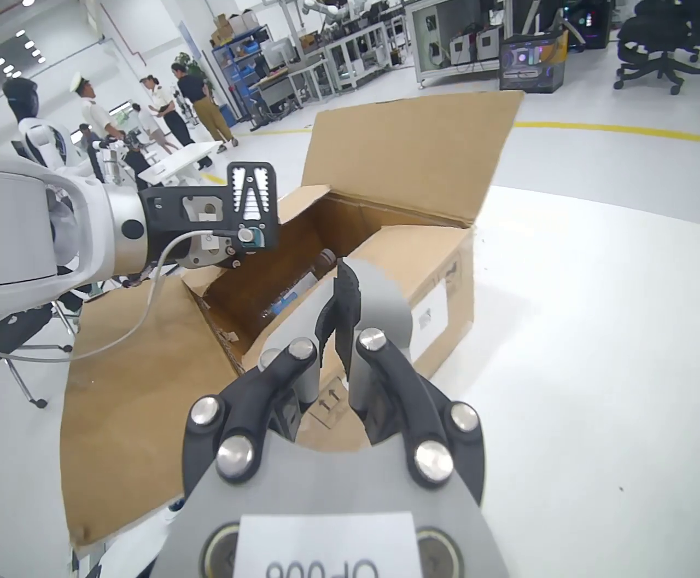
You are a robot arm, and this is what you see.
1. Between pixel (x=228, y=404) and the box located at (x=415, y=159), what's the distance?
30 cm
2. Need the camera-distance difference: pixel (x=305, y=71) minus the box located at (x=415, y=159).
402 cm
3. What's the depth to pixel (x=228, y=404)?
7 cm
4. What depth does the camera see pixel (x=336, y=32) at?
404 cm
